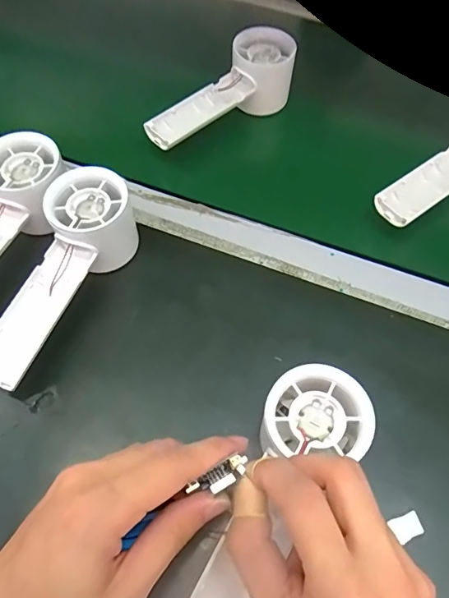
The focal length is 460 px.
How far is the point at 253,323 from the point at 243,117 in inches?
9.20

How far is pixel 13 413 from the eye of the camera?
298mm

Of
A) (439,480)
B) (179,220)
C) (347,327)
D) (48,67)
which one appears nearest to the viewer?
(439,480)

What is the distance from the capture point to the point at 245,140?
46.4 centimetres

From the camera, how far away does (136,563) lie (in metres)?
0.20

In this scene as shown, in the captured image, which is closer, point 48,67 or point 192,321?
point 192,321

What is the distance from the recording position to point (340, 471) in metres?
0.20

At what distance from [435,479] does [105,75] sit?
1.890ft

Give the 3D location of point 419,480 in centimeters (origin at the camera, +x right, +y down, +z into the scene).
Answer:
(12.2, 11.4, 28.6)

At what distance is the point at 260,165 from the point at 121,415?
303 millimetres

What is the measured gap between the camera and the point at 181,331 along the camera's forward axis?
321 millimetres

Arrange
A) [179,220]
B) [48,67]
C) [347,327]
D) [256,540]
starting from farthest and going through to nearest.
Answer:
[48,67] > [179,220] > [347,327] > [256,540]

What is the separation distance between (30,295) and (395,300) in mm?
261

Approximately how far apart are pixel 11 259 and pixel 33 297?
0.06 meters

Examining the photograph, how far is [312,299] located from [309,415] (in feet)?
0.36

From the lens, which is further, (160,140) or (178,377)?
(160,140)

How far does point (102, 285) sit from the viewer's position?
0.34 metres

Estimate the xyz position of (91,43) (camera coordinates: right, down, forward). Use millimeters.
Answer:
(-166, -318, 571)

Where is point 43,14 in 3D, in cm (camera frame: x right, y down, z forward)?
(-21.5, -33.8, 54.4)

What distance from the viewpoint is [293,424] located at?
0.25m

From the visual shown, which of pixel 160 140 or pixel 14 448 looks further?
pixel 160 140

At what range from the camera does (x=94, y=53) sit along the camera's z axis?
1.894 feet

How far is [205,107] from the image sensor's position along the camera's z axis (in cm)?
42.1
